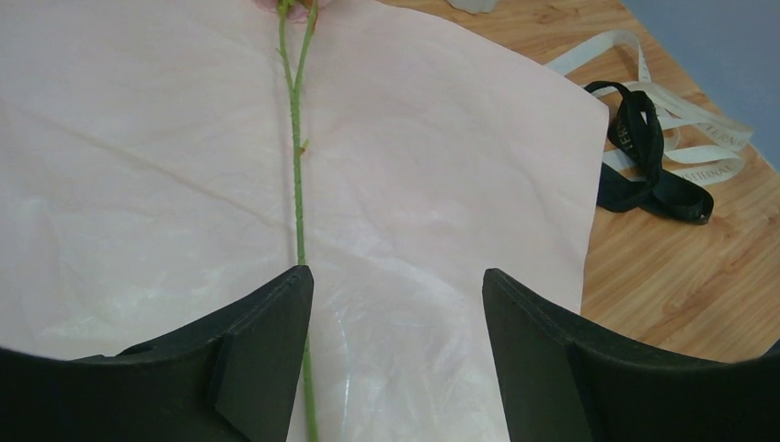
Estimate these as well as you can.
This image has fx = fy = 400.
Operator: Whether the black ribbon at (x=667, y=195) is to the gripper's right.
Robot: yes
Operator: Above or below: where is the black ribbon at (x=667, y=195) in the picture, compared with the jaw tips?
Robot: above
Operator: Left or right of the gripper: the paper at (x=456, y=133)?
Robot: right
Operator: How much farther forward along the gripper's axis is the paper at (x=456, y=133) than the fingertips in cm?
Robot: 22.0 centimeters
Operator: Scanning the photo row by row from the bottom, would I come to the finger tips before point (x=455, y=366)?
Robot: no
